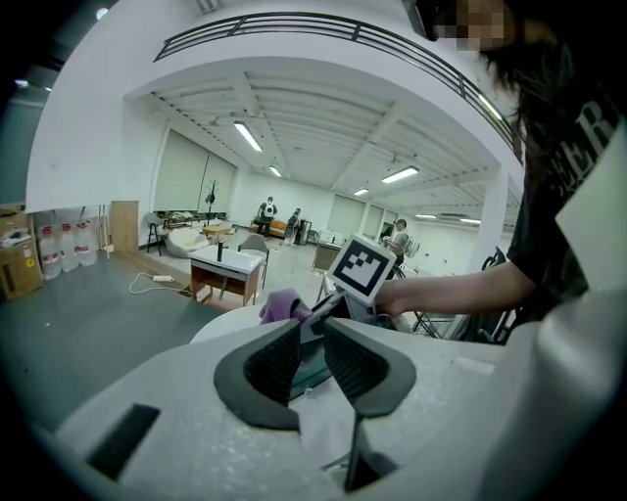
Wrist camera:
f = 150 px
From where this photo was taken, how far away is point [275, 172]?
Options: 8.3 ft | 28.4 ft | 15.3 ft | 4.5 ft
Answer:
15.3 ft
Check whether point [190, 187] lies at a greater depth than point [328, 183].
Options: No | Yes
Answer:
No
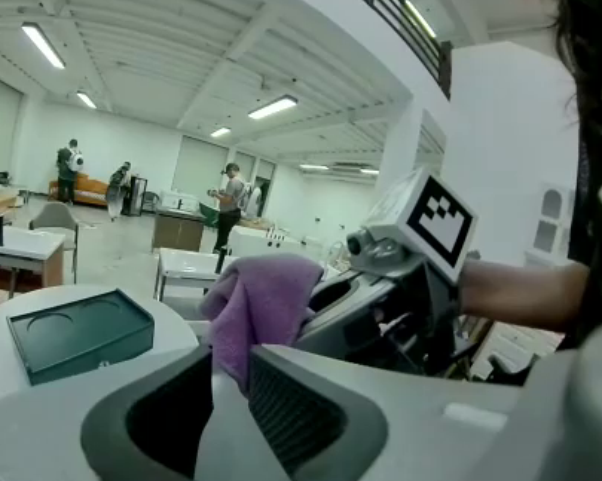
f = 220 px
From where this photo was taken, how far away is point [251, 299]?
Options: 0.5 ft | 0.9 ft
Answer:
0.5 ft
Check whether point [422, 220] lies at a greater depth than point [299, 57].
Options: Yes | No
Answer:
No
